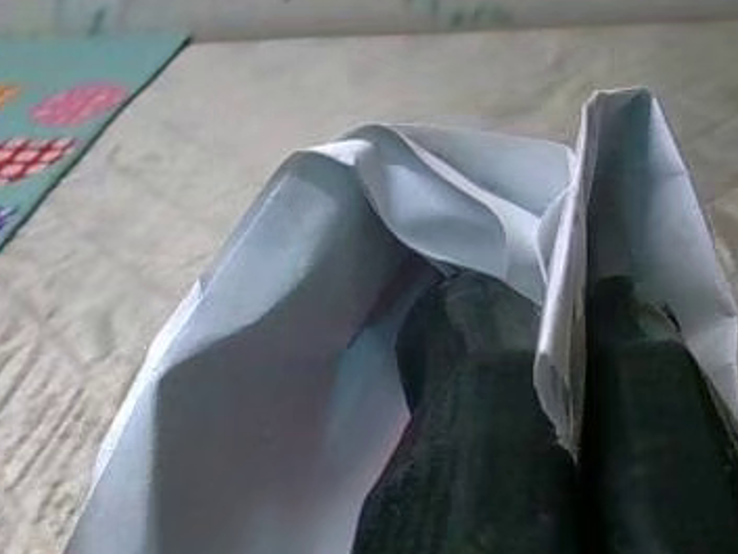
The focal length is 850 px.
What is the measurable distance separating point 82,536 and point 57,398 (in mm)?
684

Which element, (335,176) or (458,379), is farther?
(335,176)

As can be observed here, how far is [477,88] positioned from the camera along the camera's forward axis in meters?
1.141

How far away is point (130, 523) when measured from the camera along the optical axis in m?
0.086

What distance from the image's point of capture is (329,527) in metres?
0.107

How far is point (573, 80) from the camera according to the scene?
3.722 ft

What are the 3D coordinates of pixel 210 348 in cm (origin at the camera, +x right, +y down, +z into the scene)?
(-1.7, 0.8, 9.5)

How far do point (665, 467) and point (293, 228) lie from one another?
55 millimetres

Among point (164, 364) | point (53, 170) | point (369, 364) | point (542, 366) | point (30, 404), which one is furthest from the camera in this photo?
point (53, 170)

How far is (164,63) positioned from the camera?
51.83 inches

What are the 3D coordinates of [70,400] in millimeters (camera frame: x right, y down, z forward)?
(-238, 100, 723)

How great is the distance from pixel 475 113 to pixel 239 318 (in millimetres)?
1016

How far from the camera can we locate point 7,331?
814 mm

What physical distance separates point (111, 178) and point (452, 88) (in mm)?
449

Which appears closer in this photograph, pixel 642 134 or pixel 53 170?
pixel 642 134

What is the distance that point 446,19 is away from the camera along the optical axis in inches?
53.15

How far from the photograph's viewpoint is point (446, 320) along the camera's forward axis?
9.5 centimetres

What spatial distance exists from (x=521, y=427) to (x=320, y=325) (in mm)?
46

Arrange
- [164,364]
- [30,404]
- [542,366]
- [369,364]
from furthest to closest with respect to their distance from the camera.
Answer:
[30,404] > [369,364] > [164,364] > [542,366]

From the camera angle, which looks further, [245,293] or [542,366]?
[245,293]

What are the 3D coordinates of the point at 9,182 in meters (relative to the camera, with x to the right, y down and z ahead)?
(-0.414, -0.110, 1.050)

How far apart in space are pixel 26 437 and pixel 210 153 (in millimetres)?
465

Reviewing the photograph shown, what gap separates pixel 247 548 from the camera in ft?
0.318
